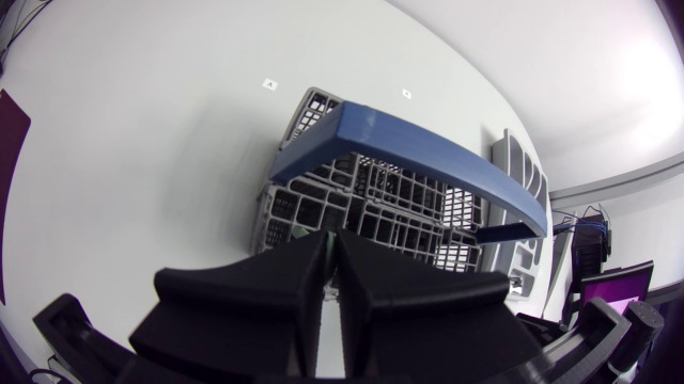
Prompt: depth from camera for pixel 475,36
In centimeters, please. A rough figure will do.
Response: 47 cm

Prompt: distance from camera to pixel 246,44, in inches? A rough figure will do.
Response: 12 in

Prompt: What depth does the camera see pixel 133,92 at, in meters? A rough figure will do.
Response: 0.22 m

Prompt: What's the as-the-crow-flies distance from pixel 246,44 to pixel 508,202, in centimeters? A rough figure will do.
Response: 36 cm

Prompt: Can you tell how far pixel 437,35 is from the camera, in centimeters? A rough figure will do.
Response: 52 cm

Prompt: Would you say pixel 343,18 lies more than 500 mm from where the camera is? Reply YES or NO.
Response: NO

